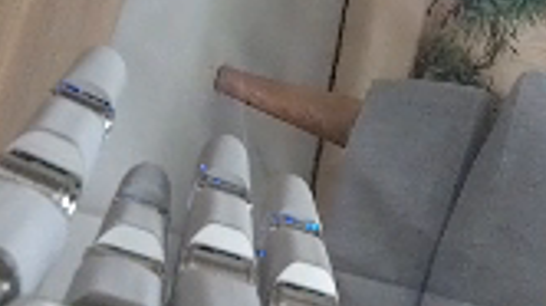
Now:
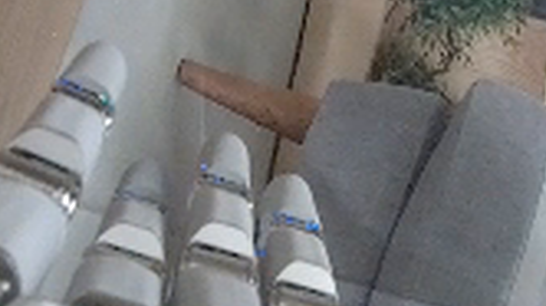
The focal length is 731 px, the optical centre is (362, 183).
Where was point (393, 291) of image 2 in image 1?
[444, 293]
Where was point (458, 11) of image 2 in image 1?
[501, 2]
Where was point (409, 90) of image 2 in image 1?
[454, 86]
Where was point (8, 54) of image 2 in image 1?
[50, 70]
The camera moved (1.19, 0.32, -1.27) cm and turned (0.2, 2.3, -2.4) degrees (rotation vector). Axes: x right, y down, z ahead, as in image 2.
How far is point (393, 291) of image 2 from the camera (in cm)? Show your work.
Same point in image 1: (444, 293)
Lens distortion: small, but non-square pixels can throw off triangulation
Depth: about 52.0 cm
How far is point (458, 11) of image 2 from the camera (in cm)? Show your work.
Same point in image 1: (501, 2)
Lens distortion: small, but non-square pixels can throw off triangulation
Depth: about 51.5 cm
